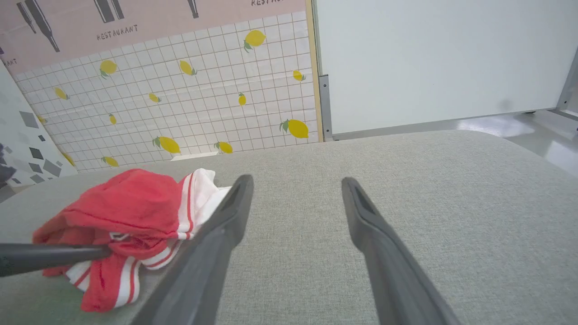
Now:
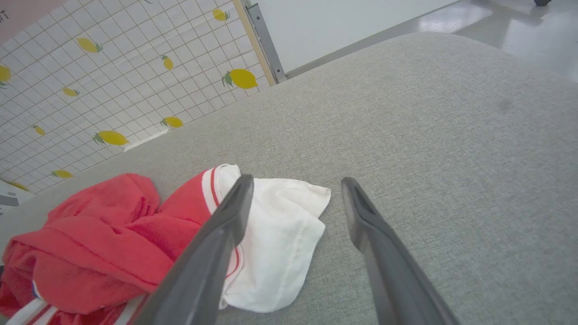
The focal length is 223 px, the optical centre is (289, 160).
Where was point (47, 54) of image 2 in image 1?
[151, 64]
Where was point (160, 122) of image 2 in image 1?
[215, 144]
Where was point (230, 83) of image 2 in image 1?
[286, 129]
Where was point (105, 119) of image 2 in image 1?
[170, 128]
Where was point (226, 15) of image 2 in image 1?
[302, 77]
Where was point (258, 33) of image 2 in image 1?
[321, 97]
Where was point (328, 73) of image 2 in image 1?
[395, 143]
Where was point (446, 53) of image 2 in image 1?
[502, 153]
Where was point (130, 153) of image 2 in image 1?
[207, 160]
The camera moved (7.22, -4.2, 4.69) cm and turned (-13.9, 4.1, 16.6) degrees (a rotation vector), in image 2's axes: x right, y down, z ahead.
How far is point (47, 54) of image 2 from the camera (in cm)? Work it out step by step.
Same point in image 1: (151, 64)
Lens distortion: too large to triangulate
Depth ≈ 65.4 cm
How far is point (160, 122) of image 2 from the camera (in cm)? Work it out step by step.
Same point in image 1: (215, 144)
Lens distortion: small
With the camera's turn undone = (215, 144) rotated by (13.9, -4.1, -16.6) degrees = (184, 113)
Parallax in x = 184 - 160 = 24 px
Pixels from centre = 184 - 289 = -105 px
Depth = (focal length × move right - pixels from centre × move ahead) / parallax = (223 × 7.22 - (-105) × 4.69) / 24 = (1610.06 - (-492.45)) / 24 = 2102.51 / 24 = 87.6 cm
